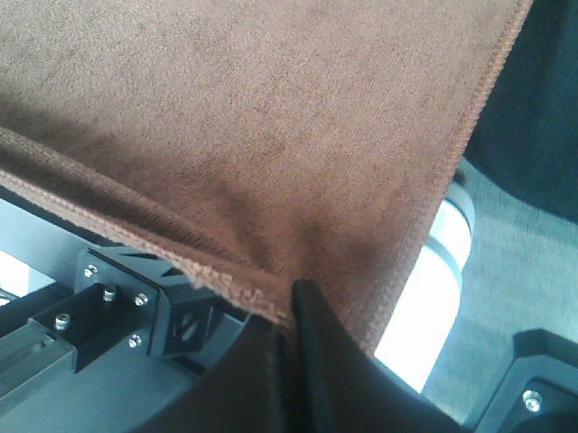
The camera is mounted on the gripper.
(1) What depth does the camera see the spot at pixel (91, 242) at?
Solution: About 16.7 inches.
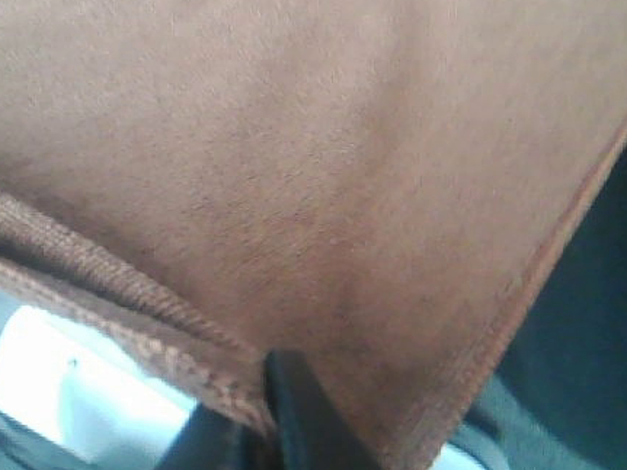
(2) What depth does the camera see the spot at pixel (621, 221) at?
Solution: About 13.5 inches.
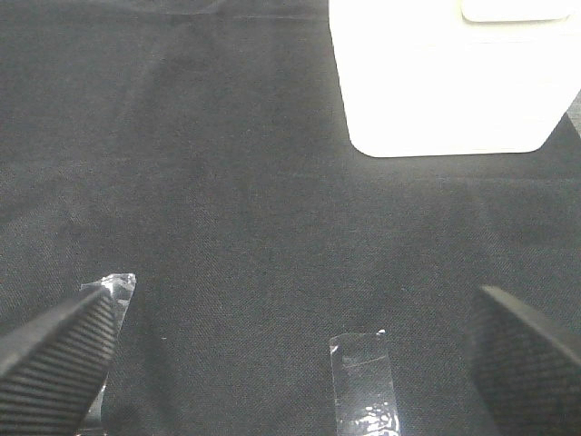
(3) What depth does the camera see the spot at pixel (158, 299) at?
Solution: About 15.0 inches.
